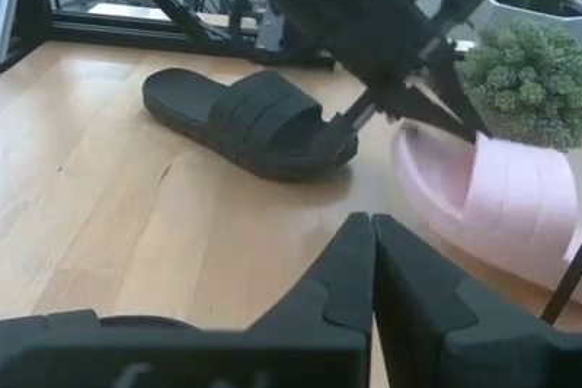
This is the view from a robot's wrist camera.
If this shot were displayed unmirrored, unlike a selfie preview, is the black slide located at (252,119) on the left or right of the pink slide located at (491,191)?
left
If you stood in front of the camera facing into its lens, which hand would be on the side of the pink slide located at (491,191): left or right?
left
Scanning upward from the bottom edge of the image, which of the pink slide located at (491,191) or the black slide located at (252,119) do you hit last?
the black slide
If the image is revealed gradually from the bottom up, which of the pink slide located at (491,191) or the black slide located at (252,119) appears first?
the pink slide
